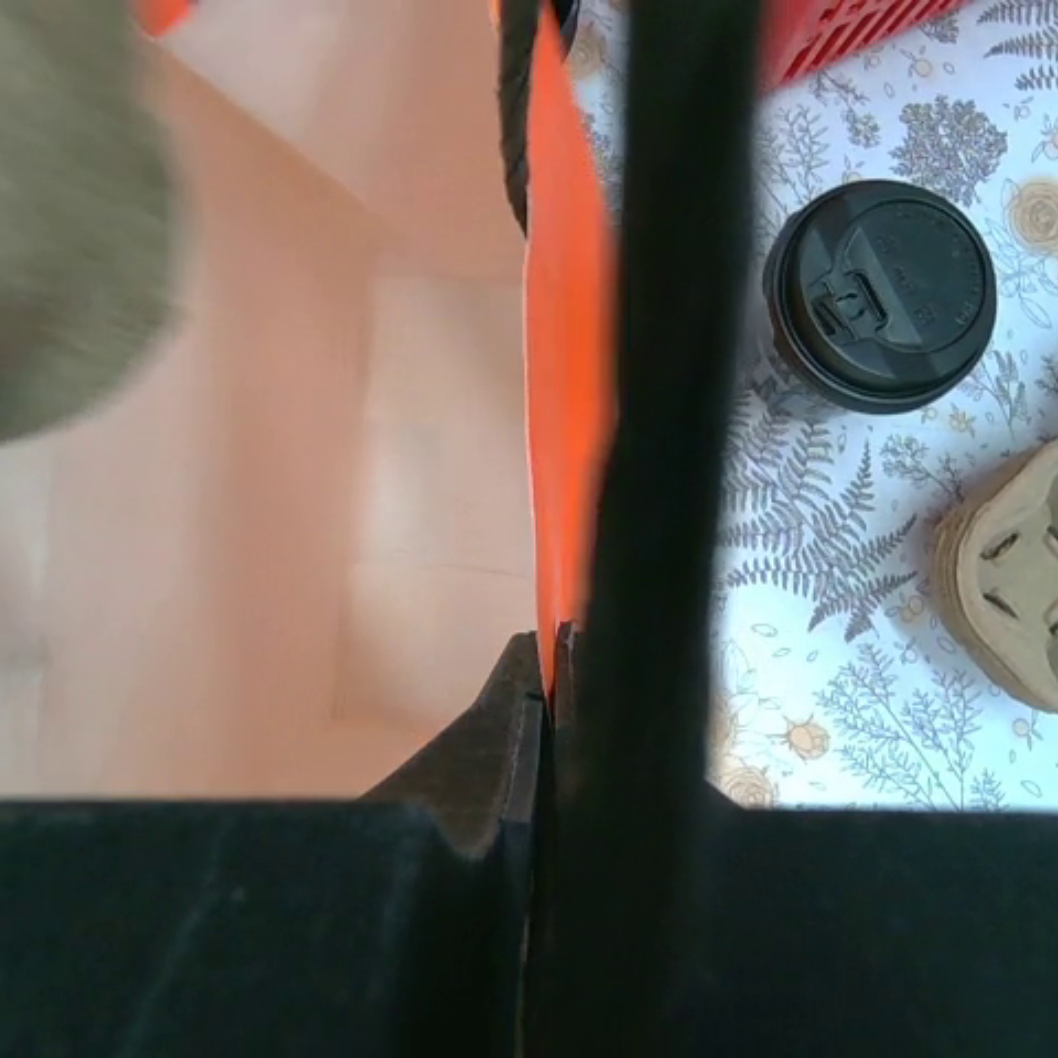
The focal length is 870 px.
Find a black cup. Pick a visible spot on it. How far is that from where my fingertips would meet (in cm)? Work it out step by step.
Where the fingertips would meet: at (552, 650), depth: about 14.9 cm
Black cup: at (880, 276), depth: about 32.0 cm
Forward = object depth - fingertip depth = 32.0 - 14.9 = 17.1 cm
Right of the fingertips: about 12.0 cm
Down from the fingertips: about -11.7 cm
Straight-line distance = sqrt(forward^2 + right^2 + down^2) = sqrt(17.1^2 + 12.0^2 + (-11.7)^2) = 23.9 cm
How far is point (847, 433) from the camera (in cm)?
42.1
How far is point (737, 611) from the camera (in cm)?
41.0
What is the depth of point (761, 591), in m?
0.412
